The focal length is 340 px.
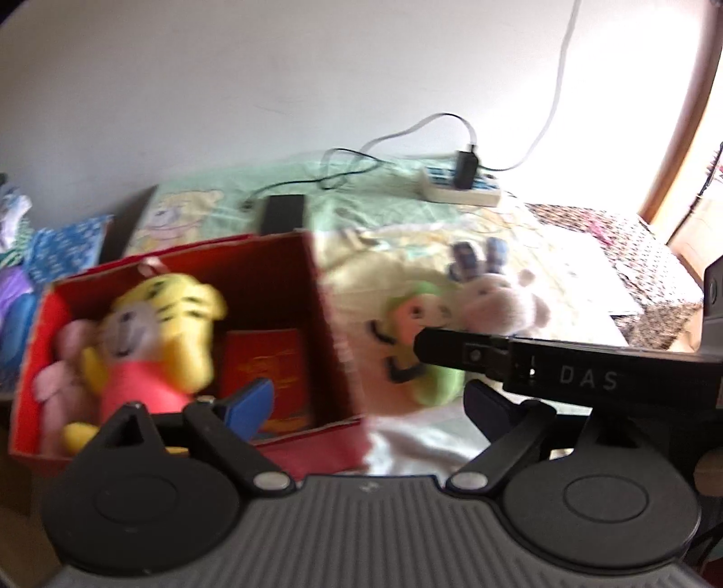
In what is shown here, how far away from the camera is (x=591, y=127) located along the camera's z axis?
729 mm

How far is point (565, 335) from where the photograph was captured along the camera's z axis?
0.421 metres

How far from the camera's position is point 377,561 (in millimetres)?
40

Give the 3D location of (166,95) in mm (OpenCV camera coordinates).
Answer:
(-394, -395, 465)

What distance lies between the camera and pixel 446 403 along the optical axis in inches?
13.52

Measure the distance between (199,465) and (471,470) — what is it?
0.192ft

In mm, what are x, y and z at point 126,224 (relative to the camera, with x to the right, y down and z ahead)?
(-589, -185, 634)

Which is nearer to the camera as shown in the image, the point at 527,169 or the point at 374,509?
the point at 374,509

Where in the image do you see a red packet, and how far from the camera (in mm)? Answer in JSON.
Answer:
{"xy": [267, 362], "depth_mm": 301}

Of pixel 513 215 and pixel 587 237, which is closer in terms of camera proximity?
pixel 513 215

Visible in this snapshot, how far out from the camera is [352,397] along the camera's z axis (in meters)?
0.204

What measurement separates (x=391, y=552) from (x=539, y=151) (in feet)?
3.184

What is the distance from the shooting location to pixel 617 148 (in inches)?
31.48

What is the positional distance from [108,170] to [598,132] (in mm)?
1283

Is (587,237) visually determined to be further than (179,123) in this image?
Yes

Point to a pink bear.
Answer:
(59, 371)

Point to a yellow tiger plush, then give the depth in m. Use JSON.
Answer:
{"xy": [149, 344], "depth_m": 0.213}

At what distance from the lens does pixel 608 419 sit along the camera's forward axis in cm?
7.7

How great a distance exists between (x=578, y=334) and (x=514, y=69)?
0.596 meters

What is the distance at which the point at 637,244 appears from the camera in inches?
34.48
